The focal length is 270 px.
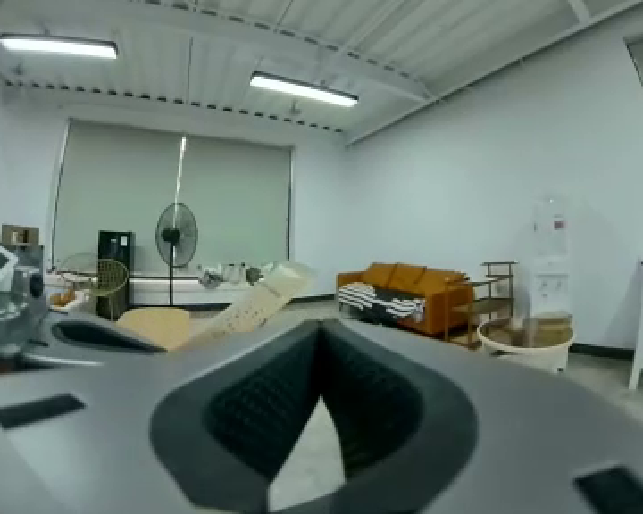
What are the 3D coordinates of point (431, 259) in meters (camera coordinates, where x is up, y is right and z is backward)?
(-0.073, 1.412, -3.385)

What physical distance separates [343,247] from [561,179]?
347.9cm

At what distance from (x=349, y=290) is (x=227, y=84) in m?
3.214

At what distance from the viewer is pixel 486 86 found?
2.342 m

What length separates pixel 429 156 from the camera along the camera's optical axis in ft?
10.609

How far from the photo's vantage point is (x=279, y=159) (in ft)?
13.935

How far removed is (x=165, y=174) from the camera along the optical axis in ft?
11.421

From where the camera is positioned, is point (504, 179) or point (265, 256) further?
point (265, 256)

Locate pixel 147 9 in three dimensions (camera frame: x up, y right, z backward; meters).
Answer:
(1.943, -1.491, -1.353)

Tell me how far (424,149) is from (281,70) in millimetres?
2147

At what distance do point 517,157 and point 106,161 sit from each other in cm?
523.1

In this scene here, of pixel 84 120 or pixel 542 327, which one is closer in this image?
pixel 542 327

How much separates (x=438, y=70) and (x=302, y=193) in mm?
2810

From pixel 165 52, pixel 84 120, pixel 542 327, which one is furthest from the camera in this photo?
pixel 84 120

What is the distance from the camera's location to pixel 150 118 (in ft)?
10.486

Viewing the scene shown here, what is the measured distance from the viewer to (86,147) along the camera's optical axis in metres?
2.912

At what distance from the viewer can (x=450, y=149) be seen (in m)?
2.931

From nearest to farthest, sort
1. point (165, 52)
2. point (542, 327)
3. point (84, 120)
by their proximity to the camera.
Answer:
point (542, 327) → point (165, 52) → point (84, 120)

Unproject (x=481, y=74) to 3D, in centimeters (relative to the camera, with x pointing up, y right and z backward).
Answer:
(184.3, 175.1, -215.3)

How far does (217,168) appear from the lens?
3.808m

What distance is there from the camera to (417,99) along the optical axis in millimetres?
2786

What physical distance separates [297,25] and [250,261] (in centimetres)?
334.6
